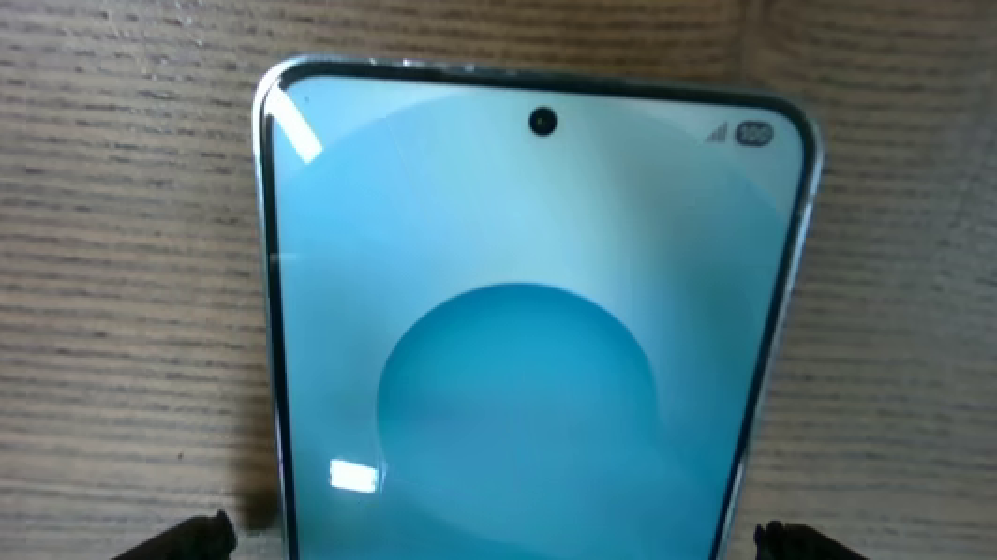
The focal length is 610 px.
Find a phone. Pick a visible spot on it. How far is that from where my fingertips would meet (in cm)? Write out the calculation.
Where the fingertips would meet: pixel (500, 551), depth: about 9.5 cm
Phone: pixel (536, 225), depth: about 7.9 cm
Forward = object depth - fingertip depth = 7.9 - 9.5 = -1.6 cm
Right of the fingertips: about 0.5 cm
Down from the fingertips: about -4.8 cm
Distance = sqrt(forward^2 + right^2 + down^2) = sqrt((-1.6)^2 + 0.5^2 + (-4.8)^2) = 5.1 cm
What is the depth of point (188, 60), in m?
0.08
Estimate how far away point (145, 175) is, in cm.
8.1
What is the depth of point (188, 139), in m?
0.08
